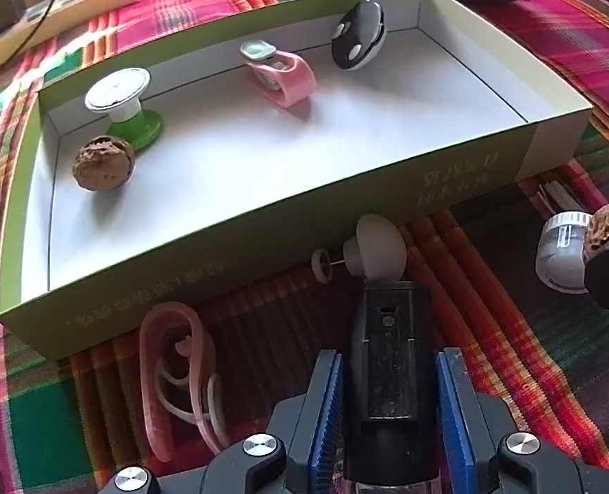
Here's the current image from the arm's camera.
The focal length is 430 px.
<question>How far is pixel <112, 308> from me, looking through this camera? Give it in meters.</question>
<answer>0.132 m</answer>
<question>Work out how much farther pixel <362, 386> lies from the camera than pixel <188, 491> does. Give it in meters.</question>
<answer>0.033 m</answer>
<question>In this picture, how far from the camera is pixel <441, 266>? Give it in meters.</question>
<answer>0.152 m</answer>
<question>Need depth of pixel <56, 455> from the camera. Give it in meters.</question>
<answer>0.124 m</answer>
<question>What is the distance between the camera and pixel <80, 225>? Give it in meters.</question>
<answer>0.179 m</answer>
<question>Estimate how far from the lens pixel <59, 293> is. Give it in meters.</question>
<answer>0.118 m</answer>
